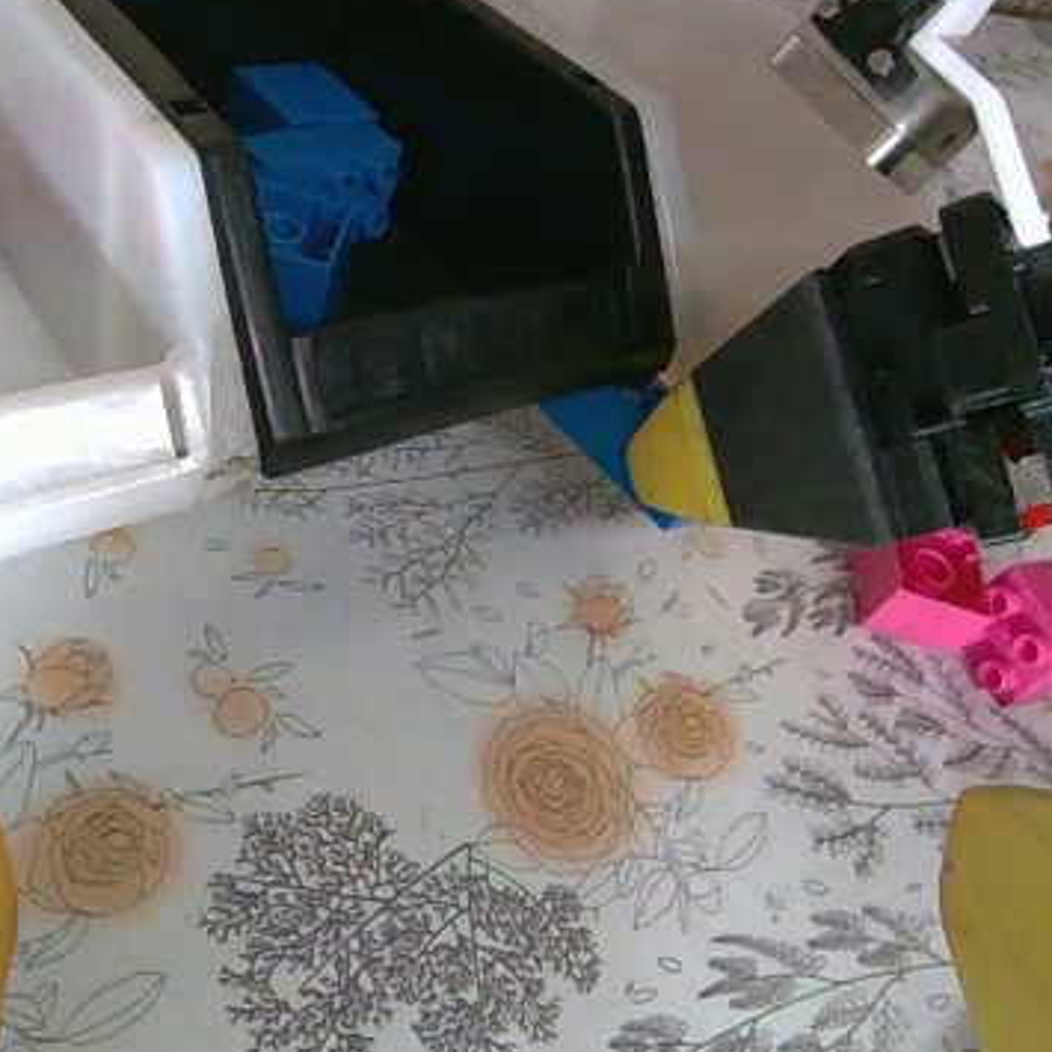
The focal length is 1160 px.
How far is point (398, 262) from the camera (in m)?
0.370
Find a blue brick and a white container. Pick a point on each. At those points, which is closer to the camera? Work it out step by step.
Blue brick: pixel (288, 93), depth: about 36.3 cm
White container: pixel (51, 312), depth: about 29.3 cm
Comparison: 29.3 < 36.3
Closer to the camera: white container
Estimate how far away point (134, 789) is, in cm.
24.4
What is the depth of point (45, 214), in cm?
28.0
